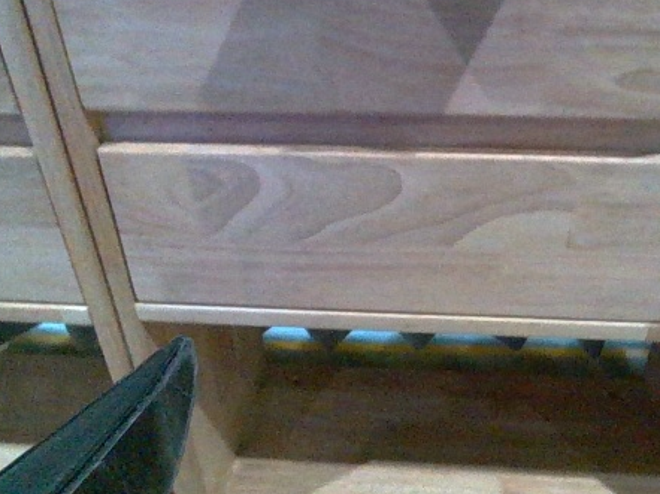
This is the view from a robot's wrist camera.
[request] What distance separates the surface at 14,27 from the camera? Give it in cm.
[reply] Approx. 38.9 cm
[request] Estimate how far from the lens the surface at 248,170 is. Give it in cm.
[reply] Approx. 42.8 cm
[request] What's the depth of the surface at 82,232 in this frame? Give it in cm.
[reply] Approx. 47.8 cm
